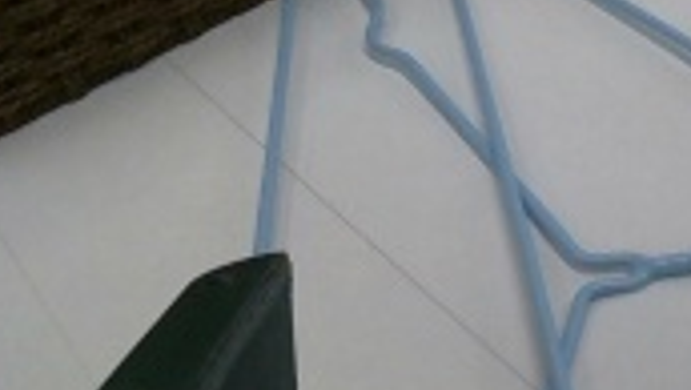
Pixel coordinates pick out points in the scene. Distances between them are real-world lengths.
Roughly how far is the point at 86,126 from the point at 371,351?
0.172 m

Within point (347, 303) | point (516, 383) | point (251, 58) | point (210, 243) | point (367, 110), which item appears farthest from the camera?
point (251, 58)

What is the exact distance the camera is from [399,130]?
1.045 ft

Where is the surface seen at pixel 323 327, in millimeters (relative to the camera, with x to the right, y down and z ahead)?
(-6, 40, 260)

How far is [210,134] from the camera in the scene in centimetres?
34.1

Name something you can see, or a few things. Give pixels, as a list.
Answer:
- hangers (564, 263)

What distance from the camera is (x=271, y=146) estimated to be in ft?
1.055

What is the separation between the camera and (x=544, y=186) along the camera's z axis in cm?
28.0

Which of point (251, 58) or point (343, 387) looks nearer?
point (343, 387)

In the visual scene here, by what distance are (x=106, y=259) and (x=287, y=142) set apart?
75 mm

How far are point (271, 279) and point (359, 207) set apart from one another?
197 millimetres

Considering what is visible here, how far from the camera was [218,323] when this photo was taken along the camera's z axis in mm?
87

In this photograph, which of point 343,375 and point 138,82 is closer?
point 343,375

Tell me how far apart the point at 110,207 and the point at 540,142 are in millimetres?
153

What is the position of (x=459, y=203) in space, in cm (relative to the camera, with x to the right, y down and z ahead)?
(3.8, 0.3, 28.4)

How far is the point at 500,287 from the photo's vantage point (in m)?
0.254

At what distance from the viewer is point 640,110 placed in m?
0.296

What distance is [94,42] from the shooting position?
371mm
